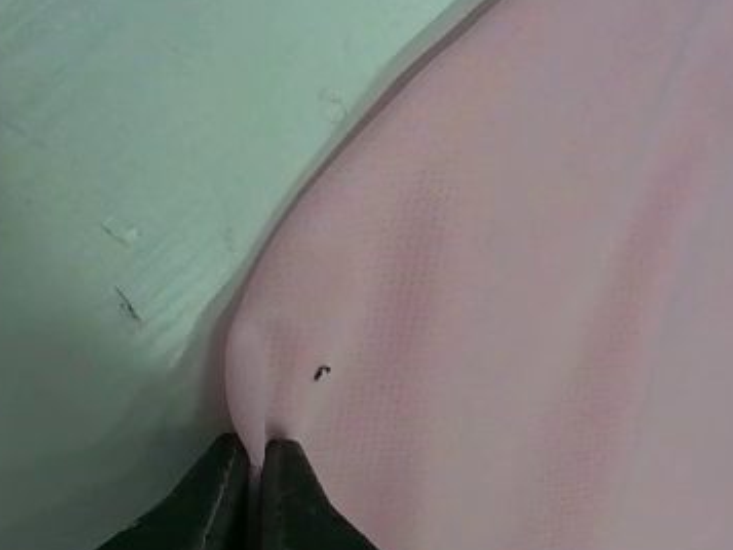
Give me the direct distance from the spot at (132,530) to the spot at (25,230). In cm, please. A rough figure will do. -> 5
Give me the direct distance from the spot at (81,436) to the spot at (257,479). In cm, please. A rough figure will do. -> 3
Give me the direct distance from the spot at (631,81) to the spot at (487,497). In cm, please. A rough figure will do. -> 9
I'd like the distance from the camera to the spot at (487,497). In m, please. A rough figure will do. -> 0.17
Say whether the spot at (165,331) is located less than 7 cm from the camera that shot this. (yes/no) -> no
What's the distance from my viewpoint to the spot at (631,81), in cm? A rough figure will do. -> 18
